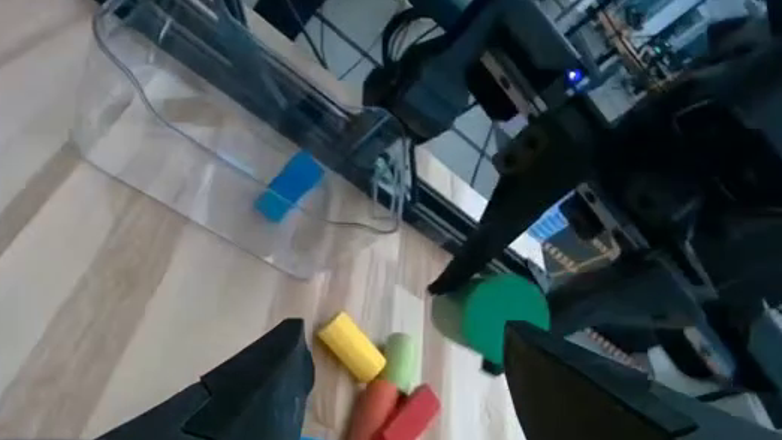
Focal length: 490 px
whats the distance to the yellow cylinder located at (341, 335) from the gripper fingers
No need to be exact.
31 cm
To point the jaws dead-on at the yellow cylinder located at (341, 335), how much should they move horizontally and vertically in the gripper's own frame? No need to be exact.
left: 3 cm and down: 15 cm
